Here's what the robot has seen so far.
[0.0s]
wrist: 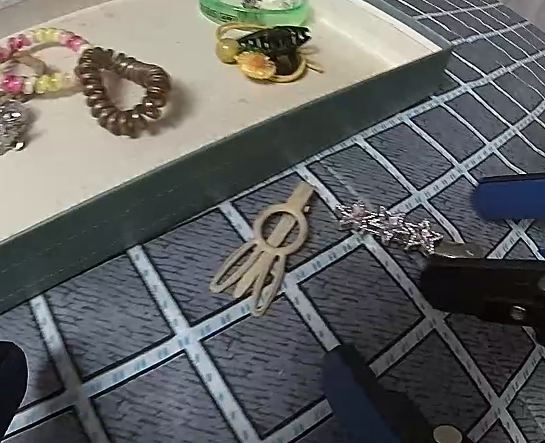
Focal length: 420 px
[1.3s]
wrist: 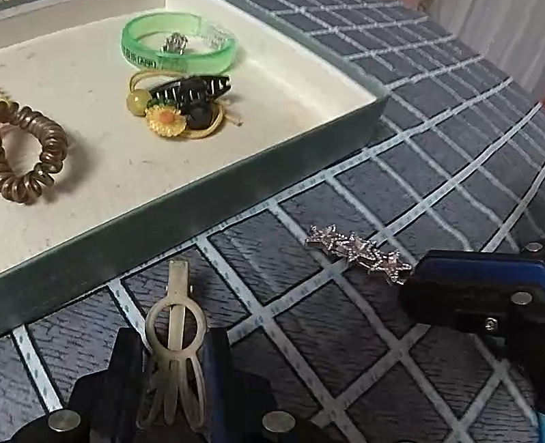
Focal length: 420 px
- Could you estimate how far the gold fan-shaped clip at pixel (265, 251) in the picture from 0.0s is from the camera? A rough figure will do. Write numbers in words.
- fifteen centimetres
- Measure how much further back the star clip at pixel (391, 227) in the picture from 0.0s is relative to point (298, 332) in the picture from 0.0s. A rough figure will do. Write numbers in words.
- three centimetres
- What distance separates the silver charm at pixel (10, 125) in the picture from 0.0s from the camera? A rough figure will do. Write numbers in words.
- sixteen centimetres
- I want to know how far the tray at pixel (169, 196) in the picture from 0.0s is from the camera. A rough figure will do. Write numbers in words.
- fourteen centimetres
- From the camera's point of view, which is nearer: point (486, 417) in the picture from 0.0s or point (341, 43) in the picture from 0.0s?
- point (486, 417) in the picture from 0.0s
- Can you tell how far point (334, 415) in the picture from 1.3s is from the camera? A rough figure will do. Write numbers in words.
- thirteen centimetres
